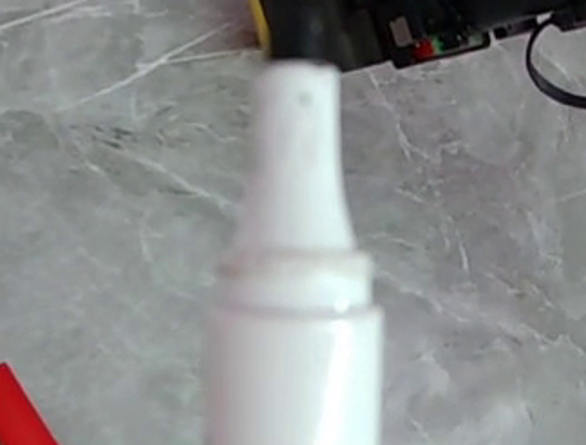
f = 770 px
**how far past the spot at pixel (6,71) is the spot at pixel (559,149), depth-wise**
18.5 centimeters

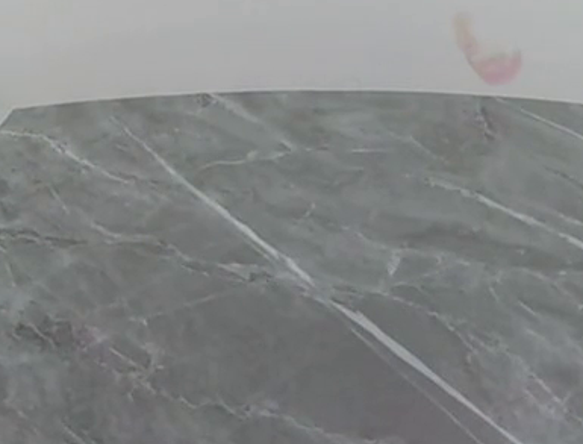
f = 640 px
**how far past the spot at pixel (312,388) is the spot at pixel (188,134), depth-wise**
16.3 centimeters

